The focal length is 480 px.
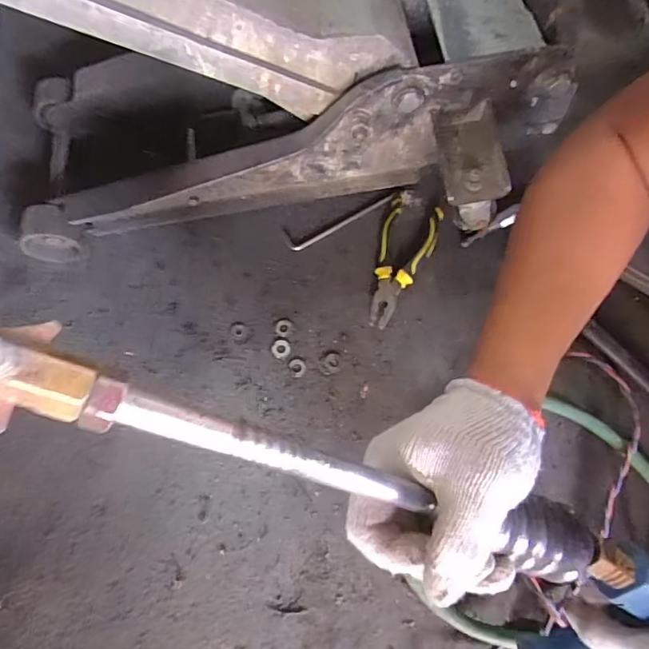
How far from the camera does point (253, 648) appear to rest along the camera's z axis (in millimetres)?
512

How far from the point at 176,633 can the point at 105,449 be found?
0.735ft

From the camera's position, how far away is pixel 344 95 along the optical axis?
54.9 centimetres

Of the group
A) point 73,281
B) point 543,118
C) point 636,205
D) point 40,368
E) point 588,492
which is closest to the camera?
point 40,368

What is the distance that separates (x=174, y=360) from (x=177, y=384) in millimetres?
34

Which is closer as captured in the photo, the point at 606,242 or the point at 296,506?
the point at 606,242

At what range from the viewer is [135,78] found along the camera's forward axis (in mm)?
701

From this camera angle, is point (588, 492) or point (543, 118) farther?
point (543, 118)

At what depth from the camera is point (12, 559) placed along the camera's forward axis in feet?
1.82

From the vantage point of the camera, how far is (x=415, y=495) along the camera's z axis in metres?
0.25

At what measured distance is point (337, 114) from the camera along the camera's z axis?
1.827 ft

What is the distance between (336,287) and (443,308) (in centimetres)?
14.7

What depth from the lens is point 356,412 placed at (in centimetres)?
59.2

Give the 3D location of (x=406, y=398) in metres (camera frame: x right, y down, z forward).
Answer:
(0.103, 0.093, 0.598)

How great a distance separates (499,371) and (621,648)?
0.777ft

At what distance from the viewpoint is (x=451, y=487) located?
0.24m

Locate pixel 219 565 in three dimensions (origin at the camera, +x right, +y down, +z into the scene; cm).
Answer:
(-12.0, 27.6, 54.5)

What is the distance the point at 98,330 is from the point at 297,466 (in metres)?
0.52

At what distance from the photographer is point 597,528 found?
521 millimetres

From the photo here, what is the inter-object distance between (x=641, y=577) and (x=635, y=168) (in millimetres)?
281

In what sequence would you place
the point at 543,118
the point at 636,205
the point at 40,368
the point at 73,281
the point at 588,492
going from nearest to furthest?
the point at 40,368, the point at 636,205, the point at 588,492, the point at 543,118, the point at 73,281

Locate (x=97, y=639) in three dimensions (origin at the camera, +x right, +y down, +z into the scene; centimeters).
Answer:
(-24.9, 34.5, 52.3)

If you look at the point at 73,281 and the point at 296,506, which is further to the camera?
the point at 73,281
